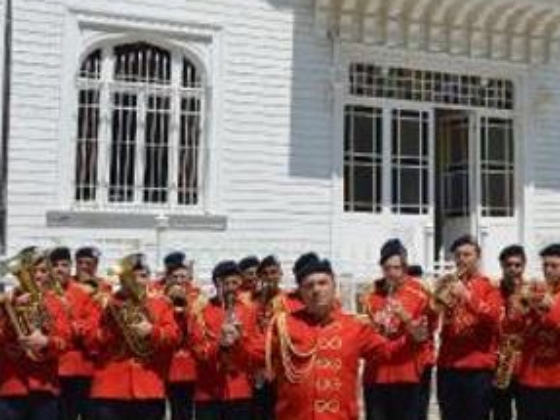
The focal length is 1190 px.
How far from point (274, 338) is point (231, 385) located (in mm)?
3234

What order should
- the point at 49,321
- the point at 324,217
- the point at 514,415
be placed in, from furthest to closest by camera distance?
1. the point at 324,217
2. the point at 514,415
3. the point at 49,321

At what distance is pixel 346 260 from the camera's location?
17.5m

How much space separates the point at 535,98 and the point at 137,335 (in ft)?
38.4

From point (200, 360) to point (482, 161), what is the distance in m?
10.4

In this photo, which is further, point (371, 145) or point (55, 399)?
point (371, 145)

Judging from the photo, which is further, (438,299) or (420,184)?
(420,184)

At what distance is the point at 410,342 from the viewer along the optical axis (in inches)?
324

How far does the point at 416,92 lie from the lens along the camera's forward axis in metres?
18.5

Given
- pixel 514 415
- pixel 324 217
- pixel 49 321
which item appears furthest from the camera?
pixel 324 217

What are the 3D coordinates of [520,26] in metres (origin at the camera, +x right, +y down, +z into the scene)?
(3.82, -2.93, 18.60)

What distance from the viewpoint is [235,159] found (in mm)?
16964

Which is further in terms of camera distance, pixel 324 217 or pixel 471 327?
pixel 324 217

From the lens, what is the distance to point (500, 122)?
62.9ft

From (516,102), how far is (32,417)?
12.3 metres

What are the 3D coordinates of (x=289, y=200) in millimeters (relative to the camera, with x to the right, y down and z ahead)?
(147, -142, 17300)

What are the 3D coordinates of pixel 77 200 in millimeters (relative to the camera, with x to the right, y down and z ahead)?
(-2637, -141, 16163)

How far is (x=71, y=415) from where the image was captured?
10142 mm

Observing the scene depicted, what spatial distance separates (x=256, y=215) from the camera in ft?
56.0

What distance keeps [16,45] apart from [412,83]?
19.9ft

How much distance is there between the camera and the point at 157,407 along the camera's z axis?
9.17 metres

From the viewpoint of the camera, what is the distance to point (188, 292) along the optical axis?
9.69 m

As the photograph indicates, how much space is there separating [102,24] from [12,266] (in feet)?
25.7
